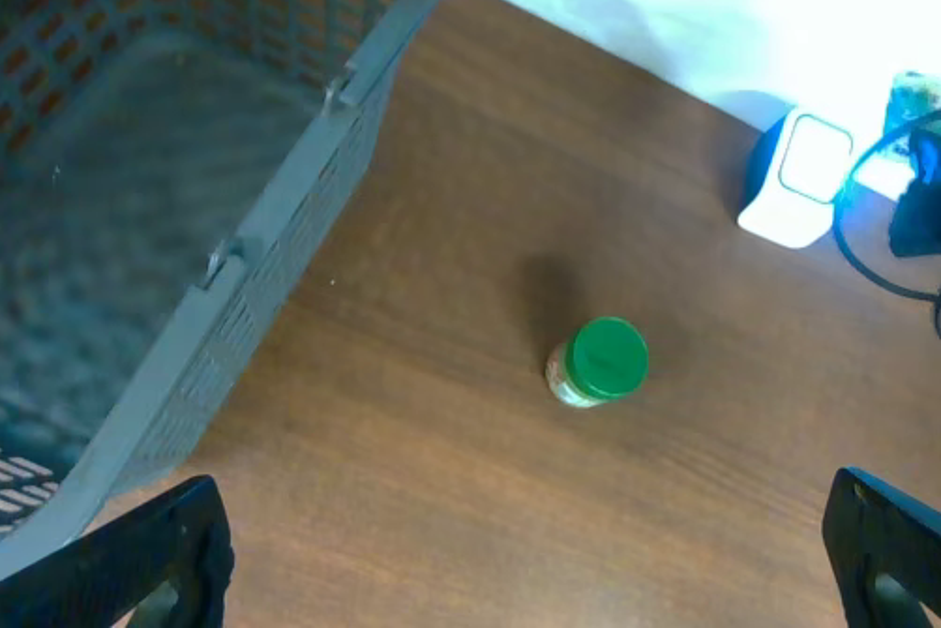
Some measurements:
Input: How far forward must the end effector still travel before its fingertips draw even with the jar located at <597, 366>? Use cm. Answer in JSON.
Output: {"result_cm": 34.4}
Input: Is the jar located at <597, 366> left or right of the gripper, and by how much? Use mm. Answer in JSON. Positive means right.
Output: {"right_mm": 52}
